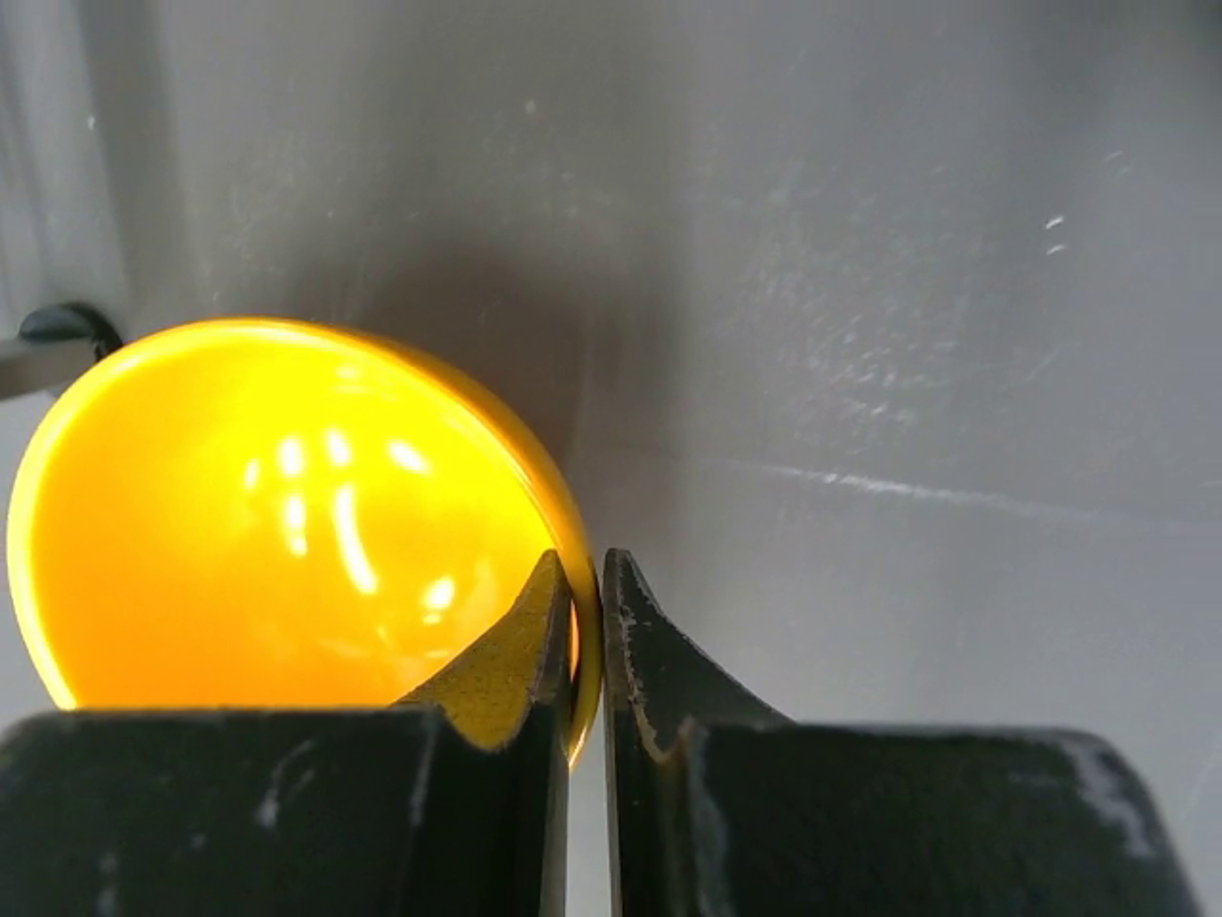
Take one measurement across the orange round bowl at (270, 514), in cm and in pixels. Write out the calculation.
True size ≈ 10.3 cm
Opposite edges: (12, 498), (588, 555)
Apparent size = √((588 - 12)² + (555 - 498)²) = 579 px
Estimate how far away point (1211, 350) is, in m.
0.153
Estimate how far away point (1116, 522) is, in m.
0.168
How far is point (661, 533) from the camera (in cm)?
18.2
